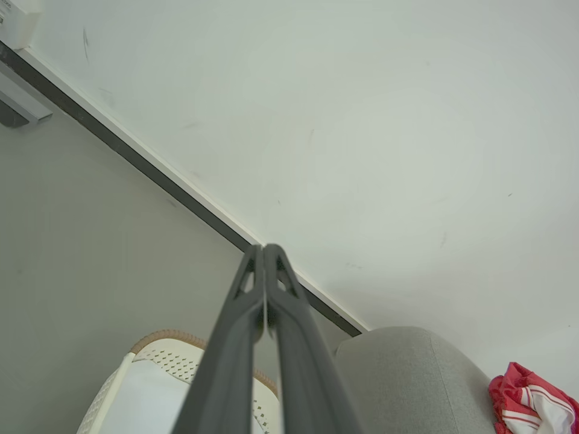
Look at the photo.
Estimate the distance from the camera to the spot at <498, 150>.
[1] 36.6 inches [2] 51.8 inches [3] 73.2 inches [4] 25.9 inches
4
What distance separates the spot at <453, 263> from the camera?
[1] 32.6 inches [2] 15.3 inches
1
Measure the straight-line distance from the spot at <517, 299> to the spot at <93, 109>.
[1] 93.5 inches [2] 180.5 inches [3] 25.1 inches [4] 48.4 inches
4
